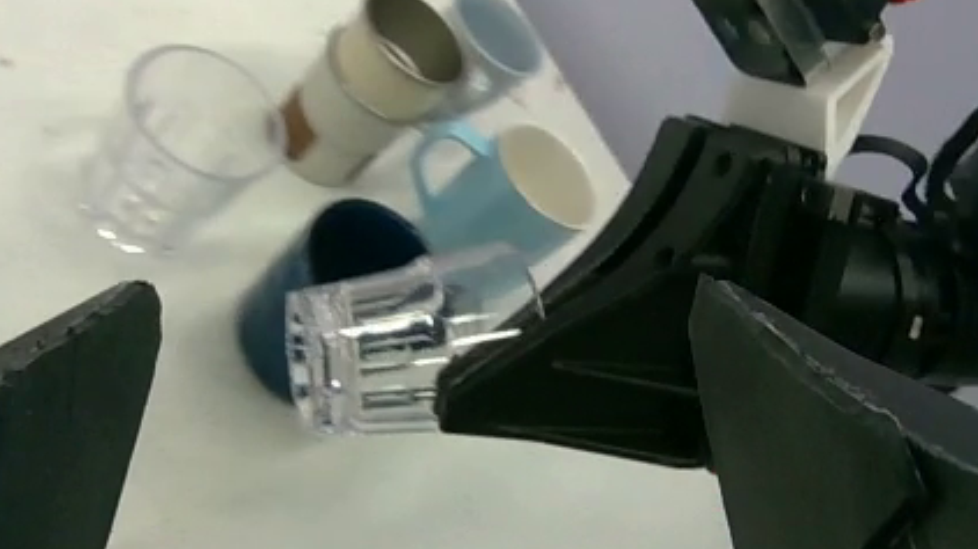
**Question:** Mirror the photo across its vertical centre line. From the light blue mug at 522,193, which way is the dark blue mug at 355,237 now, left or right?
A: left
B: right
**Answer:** B

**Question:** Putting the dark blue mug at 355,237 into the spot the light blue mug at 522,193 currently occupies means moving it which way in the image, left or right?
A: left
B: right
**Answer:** B

